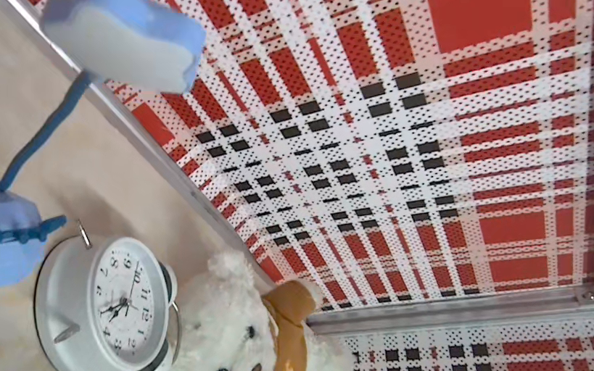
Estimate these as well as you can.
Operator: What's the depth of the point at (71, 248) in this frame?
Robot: Approximately 35.4cm.
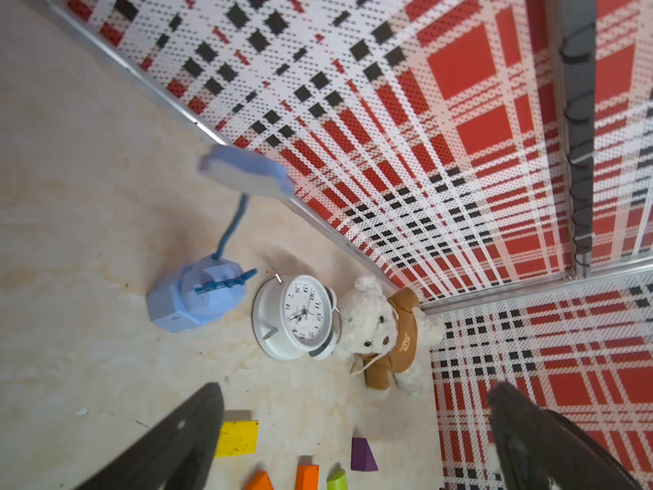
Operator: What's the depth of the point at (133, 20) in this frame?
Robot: Approximately 35.3cm.
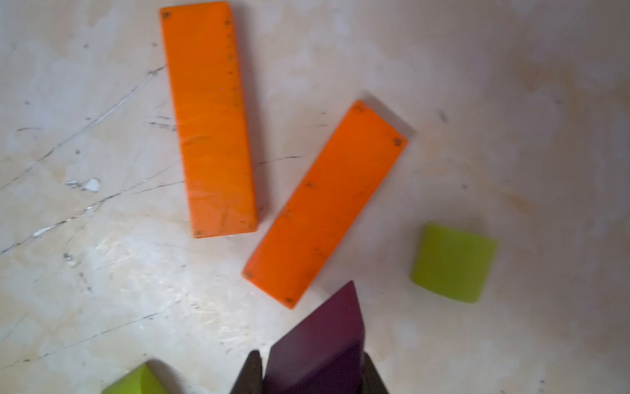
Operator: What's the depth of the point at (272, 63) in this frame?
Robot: Approximately 13.6cm.
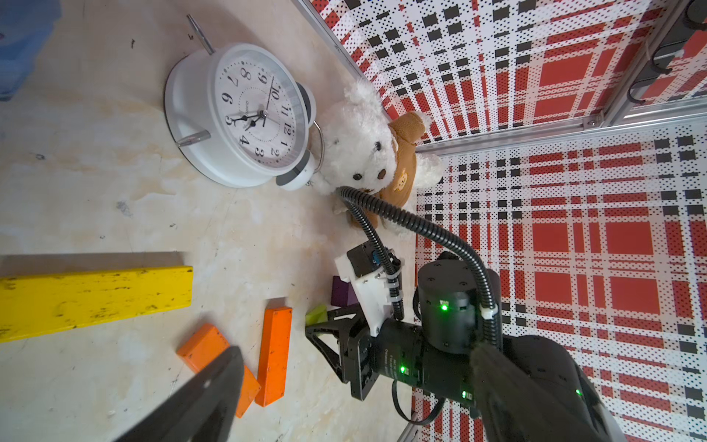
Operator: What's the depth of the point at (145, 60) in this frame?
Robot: Approximately 18.4cm.
